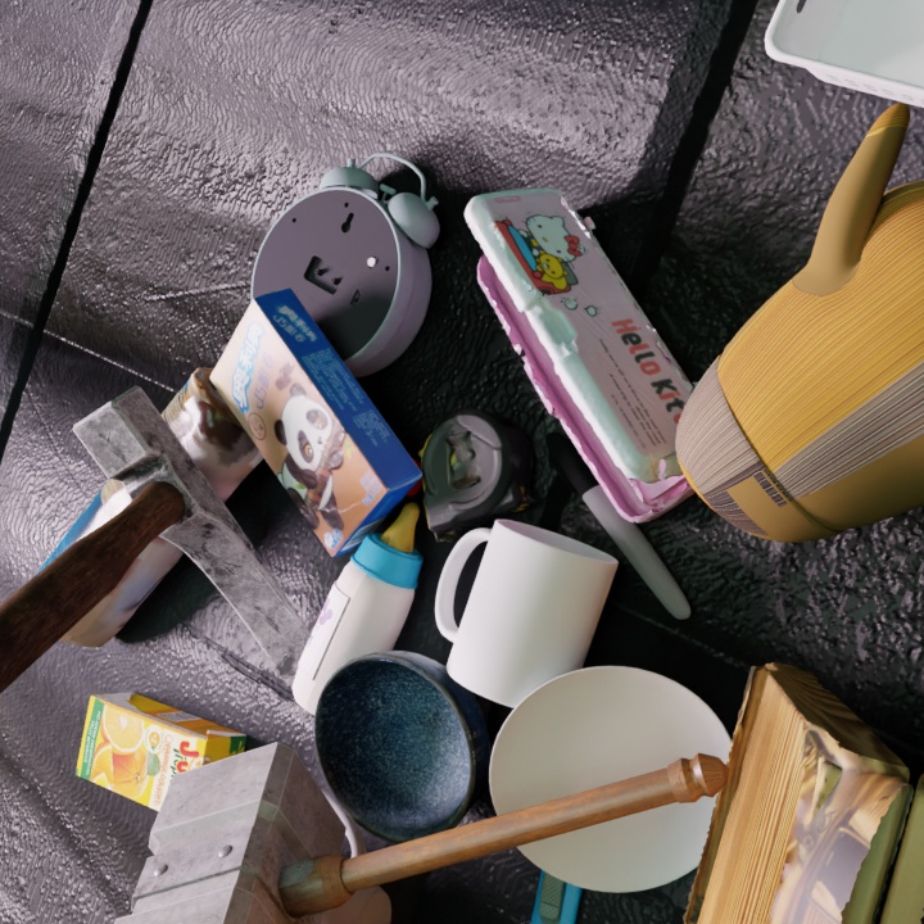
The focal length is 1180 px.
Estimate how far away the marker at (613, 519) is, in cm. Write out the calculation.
Edge pixels: (548, 434), (690, 618)
True span across the view ≈ 13.5 cm
Span in pixels = √((690 - 548)² + (618 - 434)²) = 232 px
Depth = focal length × true span / span in pixels = 1180 × 13.5 / 232 = 68.7 cm
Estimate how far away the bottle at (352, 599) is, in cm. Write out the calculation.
Edge pixels: (411, 502), (315, 713)
True span across the view ≈ 14.6 cm
Span in pixels = √((411 - 315)² + (713 - 502)²) = 232 px
Depth = focal length × true span / span in pixels = 1180 × 14.6 / 232 = 74.3 cm
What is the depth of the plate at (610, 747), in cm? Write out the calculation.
Edge pixels: (490, 757), (728, 757)
True span across the view ≈ 13.0 cm
Span in pixels = 728 - 490 = 238 px
Depth = focal length × true span / span in pixels = 1180 × 13.0 / 238 = 64.5 cm
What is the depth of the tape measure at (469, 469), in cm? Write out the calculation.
Edge pixels: (461, 412), (461, 533)
True span across the view ≈ 7.4 cm
Span in pixels = 533 - 412 = 121 px
Depth = focal length × true span / span in pixels = 1180 × 7.4 / 121 = 72.2 cm
